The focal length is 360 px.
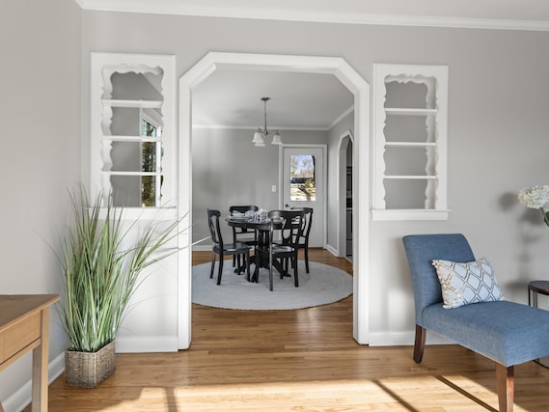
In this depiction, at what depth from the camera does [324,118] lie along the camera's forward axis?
20.7 feet

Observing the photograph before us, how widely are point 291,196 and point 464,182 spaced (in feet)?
15.2

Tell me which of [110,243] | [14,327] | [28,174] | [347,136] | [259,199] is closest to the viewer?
[14,327]

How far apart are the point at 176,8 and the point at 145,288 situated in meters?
2.03

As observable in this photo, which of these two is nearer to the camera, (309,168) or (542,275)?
(542,275)

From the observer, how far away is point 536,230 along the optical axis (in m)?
2.82

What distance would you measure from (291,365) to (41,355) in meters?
1.60

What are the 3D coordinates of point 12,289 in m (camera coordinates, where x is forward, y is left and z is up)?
(1.82, 1.32, -0.42)

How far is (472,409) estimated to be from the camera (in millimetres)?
1907

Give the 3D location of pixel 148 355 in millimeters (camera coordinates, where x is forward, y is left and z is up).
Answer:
(2555, 895, -1059)

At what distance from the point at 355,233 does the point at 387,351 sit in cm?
90

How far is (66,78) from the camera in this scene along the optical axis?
235cm

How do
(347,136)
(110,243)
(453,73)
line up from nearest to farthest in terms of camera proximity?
(110,243) < (453,73) < (347,136)

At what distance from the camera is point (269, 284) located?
14.5 feet

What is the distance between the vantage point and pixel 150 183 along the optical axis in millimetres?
4217

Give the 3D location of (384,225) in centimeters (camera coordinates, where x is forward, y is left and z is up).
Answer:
(274, -84, -15)

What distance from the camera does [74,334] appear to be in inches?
84.2

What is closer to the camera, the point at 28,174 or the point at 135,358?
the point at 28,174

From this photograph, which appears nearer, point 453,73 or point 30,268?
point 30,268

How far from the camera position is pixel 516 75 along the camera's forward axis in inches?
111

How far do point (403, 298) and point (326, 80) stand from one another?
2.72 meters

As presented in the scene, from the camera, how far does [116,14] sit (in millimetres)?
2568

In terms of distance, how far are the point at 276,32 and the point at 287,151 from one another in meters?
4.56
